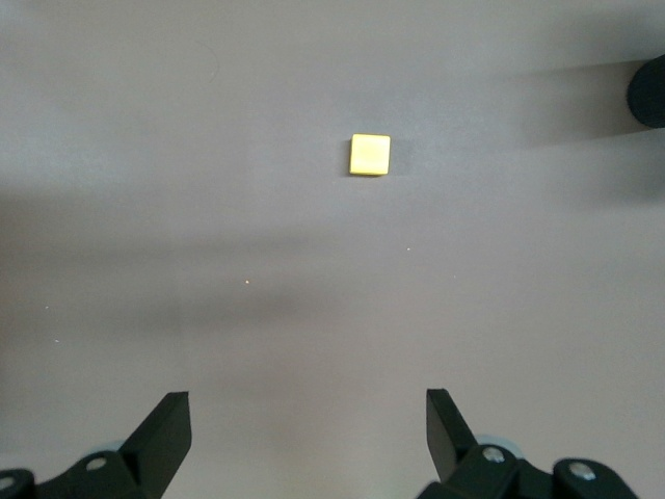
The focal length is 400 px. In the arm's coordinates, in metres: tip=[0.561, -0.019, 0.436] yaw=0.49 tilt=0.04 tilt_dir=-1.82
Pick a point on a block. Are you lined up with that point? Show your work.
Block: pixel (371, 155)
Spot straight below the gripper: (332, 249)
Gap right in the picture ≈ 0.055 m
Gap up in the picture ≈ 0.131 m
Picture right, in the arm's axes = (cos(yaw), sin(yaw)) = (cos(0.49), sin(0.49)) = (0.882, 0.471)
Picture up, in the arm's axes = (-sin(yaw), cos(yaw)) = (-0.471, 0.882)
Move = gap right * picture right + gap up * picture up = 0.055 * (0.882, 0.471) + 0.131 * (-0.471, 0.882) = (-0.013, 0.141) m
Target = tip + move = (0.561, -0.019) + (-0.013, 0.141) = (0.548, 0.122) m
Distance to move = sqrt((-0.013)^2 + 0.141^2) = 0.142 m
Lined up (within 0.02 m)? 0.142 >= 0.02, so no
